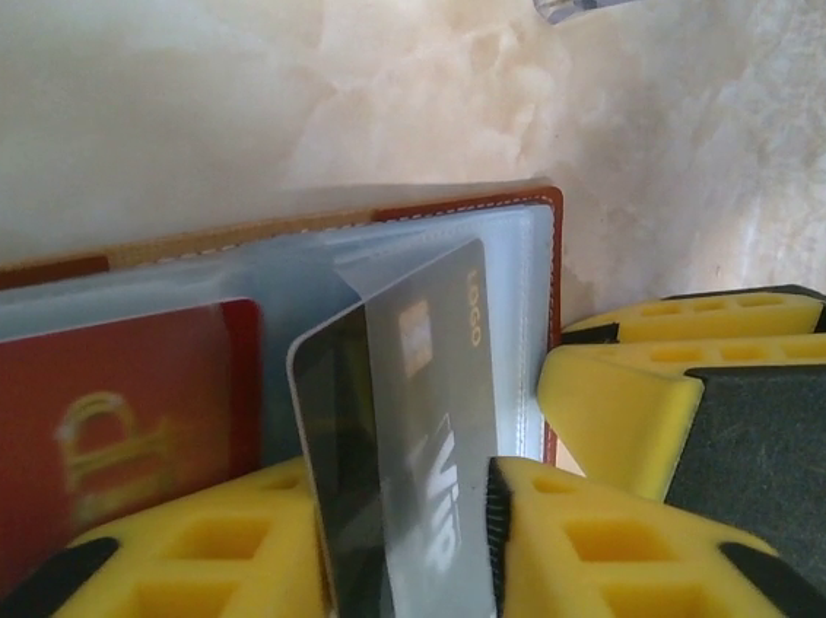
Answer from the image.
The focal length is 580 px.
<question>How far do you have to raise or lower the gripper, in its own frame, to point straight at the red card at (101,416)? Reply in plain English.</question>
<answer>A correction of 2.7 centimetres up.</answer>
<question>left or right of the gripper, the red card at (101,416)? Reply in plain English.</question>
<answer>Going by the photo, left.</answer>
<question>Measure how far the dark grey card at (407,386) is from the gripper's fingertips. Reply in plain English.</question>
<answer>Roughly 1.6 centimetres.</answer>
